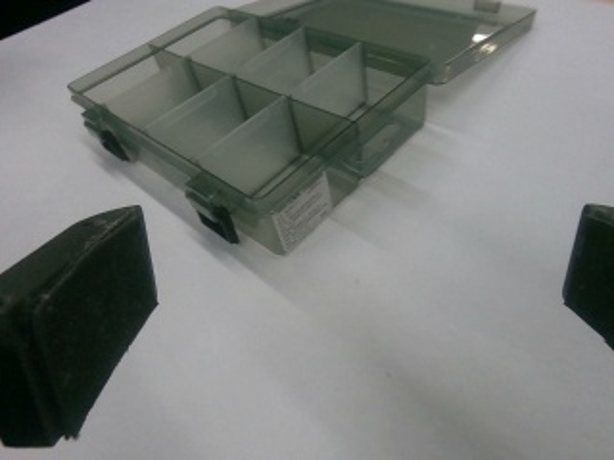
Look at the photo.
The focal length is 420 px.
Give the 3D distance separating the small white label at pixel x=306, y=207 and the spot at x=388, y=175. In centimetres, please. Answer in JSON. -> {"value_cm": 5.9}
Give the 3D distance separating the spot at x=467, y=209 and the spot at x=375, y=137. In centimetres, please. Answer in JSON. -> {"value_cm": 5.8}
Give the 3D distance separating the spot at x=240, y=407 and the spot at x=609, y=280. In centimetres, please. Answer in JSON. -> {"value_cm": 13.3}
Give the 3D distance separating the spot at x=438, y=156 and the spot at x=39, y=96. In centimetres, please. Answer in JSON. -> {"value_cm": 35.2}
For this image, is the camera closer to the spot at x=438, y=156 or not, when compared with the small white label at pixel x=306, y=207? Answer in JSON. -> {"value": false}
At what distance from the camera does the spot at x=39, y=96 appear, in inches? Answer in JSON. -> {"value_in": 14.9}
